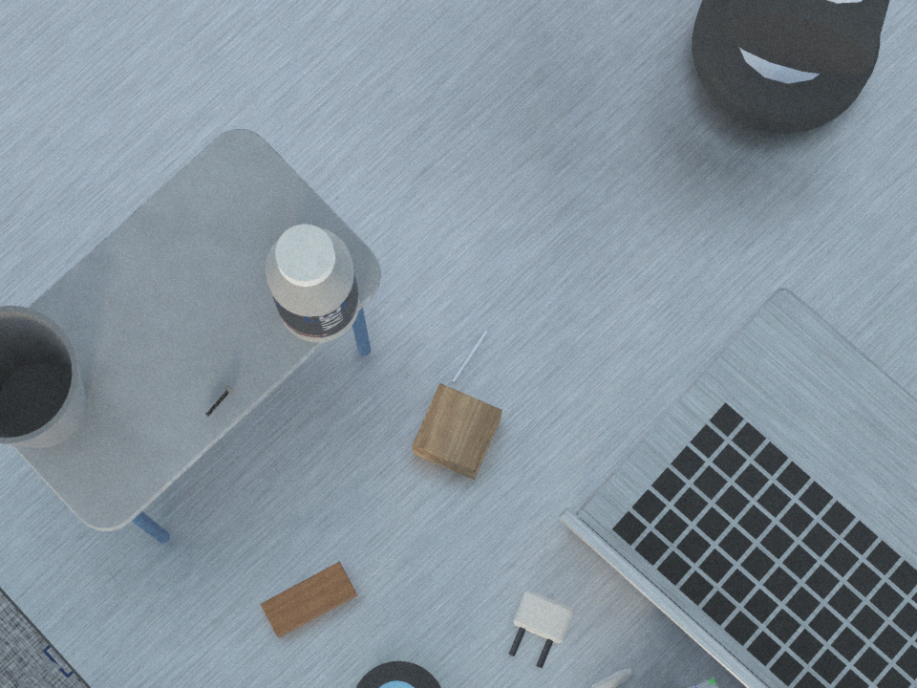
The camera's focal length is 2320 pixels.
Q1. If you measured straight from the cup located at (37,380) to the spot at pixel (769,261) with a ruler, what would you get?
A) 0.9 m B) 0.5 m
A1. B) 0.5 m

Q2. How far is the cube located at (457,431) to the spot at pixel (870,638)?
A) 0.5 m B) 0.3 m
A2. B) 0.3 m

Q3. How far away from the viewer does the block located at (309,599) sit?
A) 6.7 m B) 1.5 m C) 4.0 m D) 2.4 m
A3. B) 1.5 m

Q4. How far off is the cube located at (457,431) from whoever took this picture?
A) 2.5 m B) 1.5 m C) 4.4 m
A4. B) 1.5 m

Q5. Which one is less deep in the scene, the cup located at (37,380) or the spot at pixel (699,13)?
A) the spot at pixel (699,13) B) the cup located at (37,380)
A5. B) the cup located at (37,380)

Q6. does the spot at pixel (313,262) sit closer to the lens than the spot at pixel (870,638) does
A) No B) Yes
A6. B) Yes

Q7. What's the distance from my viewpoint to the spot at pixel (293,614)?
A) 1.5 m B) 2.9 m C) 5.6 m
A7. A) 1.5 m

